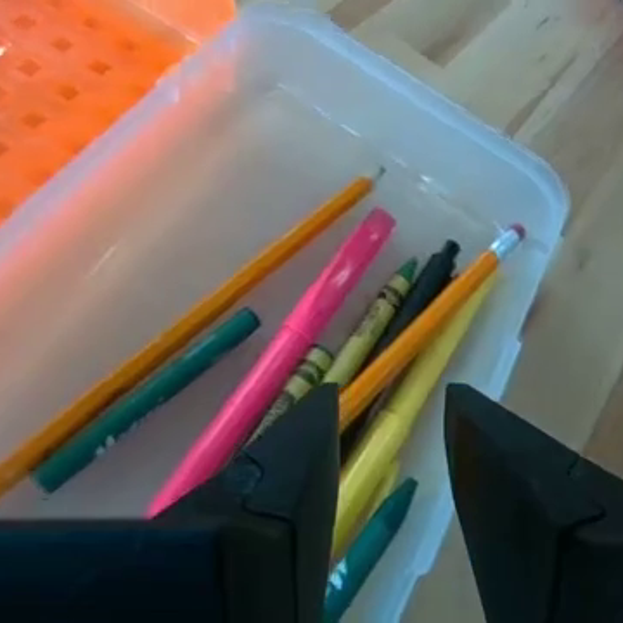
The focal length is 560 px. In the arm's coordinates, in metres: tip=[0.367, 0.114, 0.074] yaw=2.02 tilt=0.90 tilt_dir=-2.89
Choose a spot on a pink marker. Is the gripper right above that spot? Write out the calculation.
Pink marker: pixel (218, 442)
Where the gripper would land: (324, 496)
Error right in the picture ~ -0.033 m
Error up in the picture ~ 0.010 m
Picture right, in the arm's axes = (cos(yaw), sin(yaw)) = (cos(2.02), sin(2.02)) = (-0.434, 0.901)
Picture up, in the arm's axes = (-sin(yaw), cos(yaw)) = (-0.901, -0.434)
Move = error right * picture right + error up * picture up = -0.033 * (-0.434, 0.901) + 0.010 * (-0.901, -0.434) = (0.005, -0.034) m
New position = tip + move = (0.367, 0.114) + (0.005, -0.034) = (0.372, 0.080) m
Length of the move = sqrt(0.005**2 + (-0.034)**2) = 0.034 m
Lined up (within 0.02 m)? 0.034 >= 0.02, so no
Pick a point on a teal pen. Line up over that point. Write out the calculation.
Teal pen: pixel (177, 374)
Where the gripper would land: (324, 496)
Error right in the picture ~ -0.047 m
Error up in the picture ~ 0.029 m
Picture right, in the arm's axes = (cos(yaw), sin(yaw)) = (cos(2.02), sin(2.02)) = (-0.434, 0.901)
Picture up, in the arm's axes = (-sin(yaw), cos(yaw)) = (-0.901, -0.434)
Move = error right * picture right + error up * picture up = -0.047 * (-0.434, 0.901) + 0.029 * (-0.901, -0.434) = (-0.006, -0.055) m
New position = tip + move = (0.367, 0.114) + (-0.006, -0.055) = (0.361, 0.059) m
Length of the move = sqrt((-0.006)**2 + (-0.055)**2) = 0.055 m
Lined up before the move (within 0.02 m)? 0.055 >= 0.02, so no
